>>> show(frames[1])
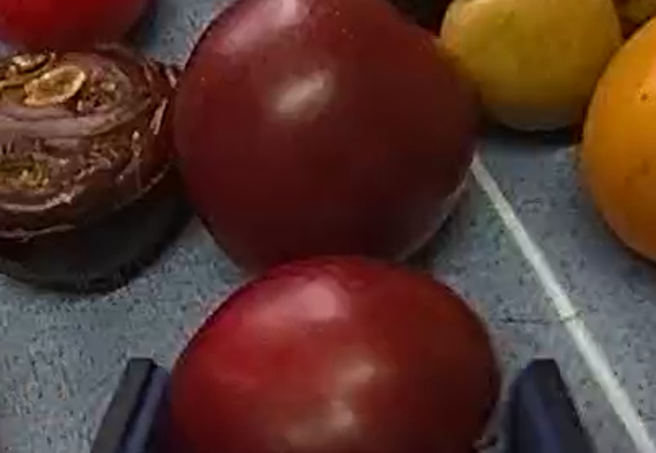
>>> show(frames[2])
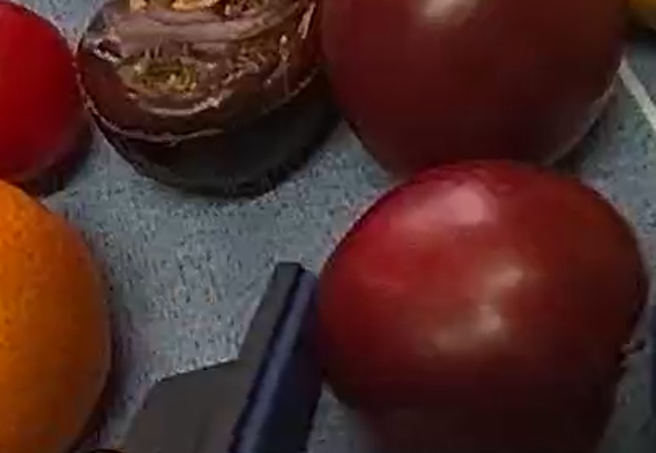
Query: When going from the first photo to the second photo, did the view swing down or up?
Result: down
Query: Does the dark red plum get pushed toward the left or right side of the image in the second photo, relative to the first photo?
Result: right
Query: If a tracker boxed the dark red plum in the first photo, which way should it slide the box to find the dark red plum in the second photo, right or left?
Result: right
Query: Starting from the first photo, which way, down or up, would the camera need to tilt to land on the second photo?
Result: down
